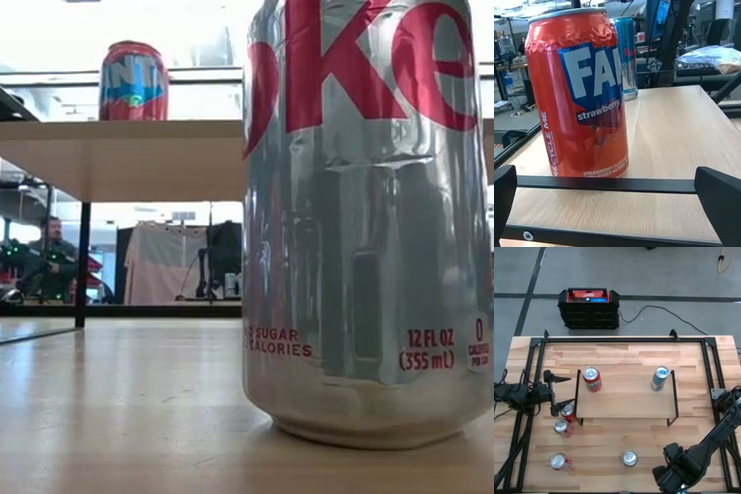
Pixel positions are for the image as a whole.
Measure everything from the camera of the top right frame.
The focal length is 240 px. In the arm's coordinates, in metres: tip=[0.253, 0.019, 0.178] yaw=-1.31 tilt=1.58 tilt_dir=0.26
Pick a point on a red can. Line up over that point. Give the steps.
Red can: pixel (579, 93)
Going straight down, the gripper lands at: (613, 243)
Offset right in the picture ≈ -0.011 m
Offset up in the picture ≈ 0.079 m
Picture right, in the arm's axes = (cos(yaw), sin(yaw)) = (cos(-1.31), sin(-1.31)) = (0.258, -0.966)
Picture up, in the arm's axes = (-sin(yaw), cos(yaw)) = (0.966, 0.258)
Move = offset right * picture right + offset up * picture up = -0.011 * (0.258, -0.966) + 0.079 * (0.966, 0.258) = (0.073, 0.031) m
Target = tip + move = (0.253, 0.019) + (0.073, 0.031) = (0.326, 0.050) m
Length of the move = sqrt(0.073^2 + 0.031^2) = 0.079 m
Lined up to begin with (within 0.02 m)? 0.079 >= 0.02, so no
